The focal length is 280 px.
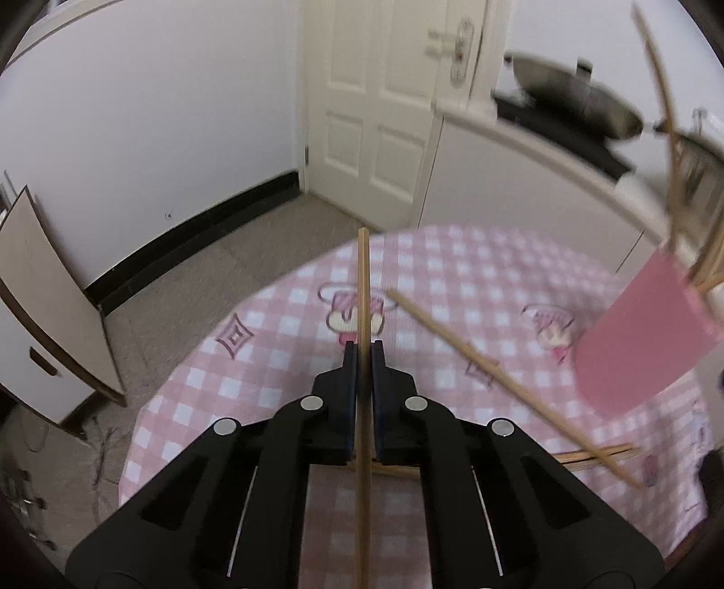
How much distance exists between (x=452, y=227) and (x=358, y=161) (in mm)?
1092

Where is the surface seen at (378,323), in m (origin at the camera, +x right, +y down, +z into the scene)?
(0.008, 0.027, 0.173)

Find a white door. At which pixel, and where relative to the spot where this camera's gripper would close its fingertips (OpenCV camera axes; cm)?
(375, 113), offset (4.4, -71.6, 87.3)

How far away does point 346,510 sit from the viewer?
9.8 centimetres

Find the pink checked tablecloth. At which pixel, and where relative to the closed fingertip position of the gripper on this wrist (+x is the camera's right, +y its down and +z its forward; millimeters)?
(271,362), offset (-53, 12, 18)

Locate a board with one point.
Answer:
[45,290]

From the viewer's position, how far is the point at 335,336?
16.4cm

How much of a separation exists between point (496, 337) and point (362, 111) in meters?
1.150

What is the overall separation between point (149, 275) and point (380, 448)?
1404mm

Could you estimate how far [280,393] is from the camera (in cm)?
13.7

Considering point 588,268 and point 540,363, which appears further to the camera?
point 588,268

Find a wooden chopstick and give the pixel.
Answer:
(363, 281)

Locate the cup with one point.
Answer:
[642, 344]

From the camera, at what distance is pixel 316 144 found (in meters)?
1.317

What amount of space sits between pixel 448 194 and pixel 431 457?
1.589 feet

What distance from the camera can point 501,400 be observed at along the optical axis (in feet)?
0.464

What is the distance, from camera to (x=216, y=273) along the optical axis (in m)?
1.088

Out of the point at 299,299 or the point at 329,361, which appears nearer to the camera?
the point at 329,361

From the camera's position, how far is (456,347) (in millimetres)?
164

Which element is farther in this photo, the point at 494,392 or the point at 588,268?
the point at 588,268

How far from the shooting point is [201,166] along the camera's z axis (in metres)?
1.056

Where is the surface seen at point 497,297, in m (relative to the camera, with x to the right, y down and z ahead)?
(0.100, 0.013, 0.197)
